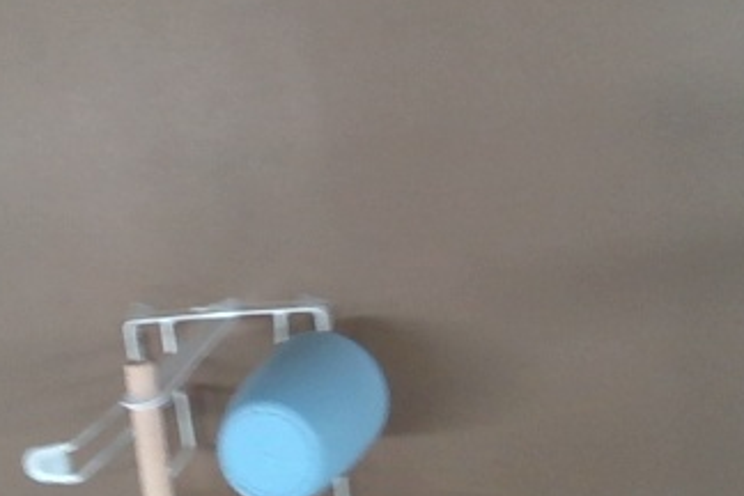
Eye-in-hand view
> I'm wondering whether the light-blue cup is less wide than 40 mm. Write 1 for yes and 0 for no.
0
